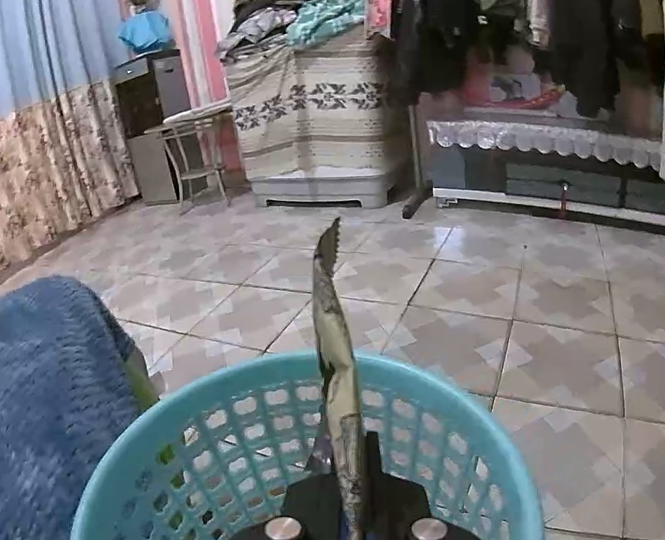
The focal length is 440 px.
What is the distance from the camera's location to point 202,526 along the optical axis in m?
0.279

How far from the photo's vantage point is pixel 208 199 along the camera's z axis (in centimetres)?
263.3

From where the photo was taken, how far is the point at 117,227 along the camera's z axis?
2517 mm

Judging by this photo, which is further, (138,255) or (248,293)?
(138,255)

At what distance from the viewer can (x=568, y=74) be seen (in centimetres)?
134.2

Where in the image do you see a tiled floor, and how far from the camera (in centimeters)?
(493, 305), 119.1 centimeters

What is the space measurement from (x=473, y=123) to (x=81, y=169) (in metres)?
2.412

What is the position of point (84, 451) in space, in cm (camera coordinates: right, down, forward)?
(-18.8, 12.8, 26.6)

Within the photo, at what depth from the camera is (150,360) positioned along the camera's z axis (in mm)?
1193

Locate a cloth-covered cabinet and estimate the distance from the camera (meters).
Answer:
(312, 113), 1.889 meters

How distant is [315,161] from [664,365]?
163.9cm

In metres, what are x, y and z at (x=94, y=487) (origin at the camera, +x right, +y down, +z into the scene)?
(-0.140, 0.119, 0.202)

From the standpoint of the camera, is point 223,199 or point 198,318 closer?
point 198,318

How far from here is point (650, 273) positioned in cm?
122.5

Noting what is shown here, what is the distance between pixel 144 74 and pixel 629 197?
274.1 centimetres

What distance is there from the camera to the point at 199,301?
1.460 m

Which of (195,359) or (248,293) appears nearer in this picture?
(195,359)

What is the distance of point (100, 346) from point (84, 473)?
225 mm

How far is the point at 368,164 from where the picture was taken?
6.299 ft
